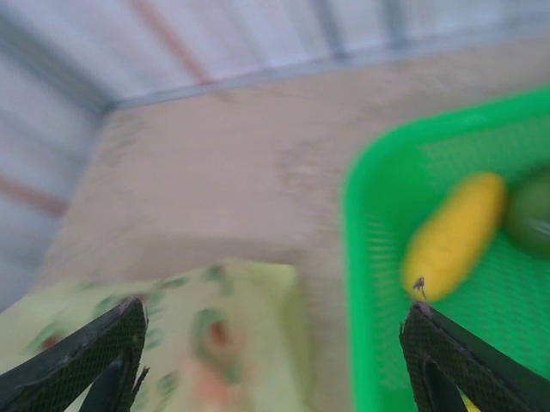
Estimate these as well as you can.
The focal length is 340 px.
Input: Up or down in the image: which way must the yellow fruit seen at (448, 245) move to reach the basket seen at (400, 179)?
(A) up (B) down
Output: A
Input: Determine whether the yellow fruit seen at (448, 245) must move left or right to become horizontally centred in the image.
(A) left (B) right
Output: A
